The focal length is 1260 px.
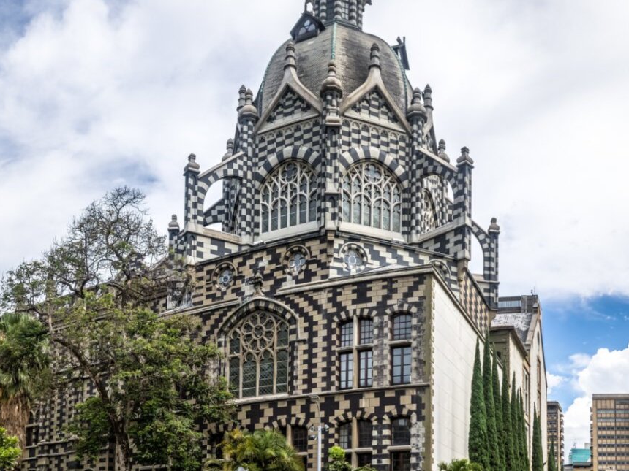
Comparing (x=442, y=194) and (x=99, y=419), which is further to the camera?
(x=442, y=194)

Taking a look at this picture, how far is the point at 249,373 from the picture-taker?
160ft

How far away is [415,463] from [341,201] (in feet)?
55.1

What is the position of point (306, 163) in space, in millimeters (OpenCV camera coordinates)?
(-398, -3388, 59477)

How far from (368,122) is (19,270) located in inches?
782

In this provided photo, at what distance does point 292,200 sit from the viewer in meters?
59.5

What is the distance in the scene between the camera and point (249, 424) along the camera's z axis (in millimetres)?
47657

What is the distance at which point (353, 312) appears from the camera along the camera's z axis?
46174 millimetres

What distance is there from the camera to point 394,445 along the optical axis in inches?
1718

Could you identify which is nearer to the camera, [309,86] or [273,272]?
[273,272]

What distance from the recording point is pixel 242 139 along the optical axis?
61.8m

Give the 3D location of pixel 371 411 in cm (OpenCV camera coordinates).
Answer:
(203, 622, 4439)

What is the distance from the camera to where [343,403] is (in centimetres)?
4518

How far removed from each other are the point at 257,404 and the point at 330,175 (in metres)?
13.2

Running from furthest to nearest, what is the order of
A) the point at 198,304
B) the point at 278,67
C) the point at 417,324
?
the point at 278,67
the point at 198,304
the point at 417,324

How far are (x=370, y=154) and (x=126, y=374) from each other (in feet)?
66.8

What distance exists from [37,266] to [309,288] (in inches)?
398

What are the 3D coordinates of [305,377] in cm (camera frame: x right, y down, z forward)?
(-34, 528, 4657)

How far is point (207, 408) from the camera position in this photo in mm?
45392

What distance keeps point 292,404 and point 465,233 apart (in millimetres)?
14659

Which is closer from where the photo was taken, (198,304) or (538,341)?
(198,304)

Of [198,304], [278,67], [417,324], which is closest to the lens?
[417,324]

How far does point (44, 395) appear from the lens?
48.9 metres
